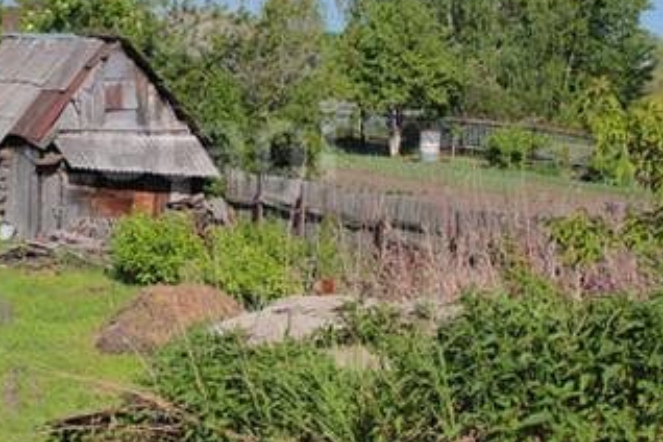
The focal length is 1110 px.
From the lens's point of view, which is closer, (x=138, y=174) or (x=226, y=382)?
(x=226, y=382)

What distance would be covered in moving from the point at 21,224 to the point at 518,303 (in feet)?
51.5

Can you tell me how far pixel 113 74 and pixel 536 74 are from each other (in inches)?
1263

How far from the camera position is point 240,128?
23.5 m

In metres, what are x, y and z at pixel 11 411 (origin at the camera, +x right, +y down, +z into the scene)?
(-2.91, 1.74, 10.04)

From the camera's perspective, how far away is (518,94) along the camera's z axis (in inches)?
1961

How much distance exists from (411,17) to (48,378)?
37.3 m

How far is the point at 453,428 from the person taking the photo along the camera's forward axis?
20.2ft

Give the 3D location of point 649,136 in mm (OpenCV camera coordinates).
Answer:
(2182, -594, 7930)

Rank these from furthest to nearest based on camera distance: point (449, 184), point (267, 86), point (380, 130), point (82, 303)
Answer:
1. point (380, 130)
2. point (267, 86)
3. point (82, 303)
4. point (449, 184)

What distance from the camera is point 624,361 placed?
5832 mm

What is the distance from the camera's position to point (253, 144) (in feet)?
79.0

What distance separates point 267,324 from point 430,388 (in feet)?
8.86

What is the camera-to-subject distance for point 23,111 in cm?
2040

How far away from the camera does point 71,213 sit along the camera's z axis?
20598 millimetres

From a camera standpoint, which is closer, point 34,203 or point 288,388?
point 288,388

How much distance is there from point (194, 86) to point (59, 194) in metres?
5.03

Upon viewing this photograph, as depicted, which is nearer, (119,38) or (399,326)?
(399,326)

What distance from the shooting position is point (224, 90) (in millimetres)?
23712

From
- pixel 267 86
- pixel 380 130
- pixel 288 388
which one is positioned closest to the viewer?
pixel 288 388

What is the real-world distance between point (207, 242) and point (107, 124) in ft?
19.8

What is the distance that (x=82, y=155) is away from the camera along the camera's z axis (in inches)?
798

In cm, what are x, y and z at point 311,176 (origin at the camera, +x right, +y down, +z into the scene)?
(-45, -100, 2463)
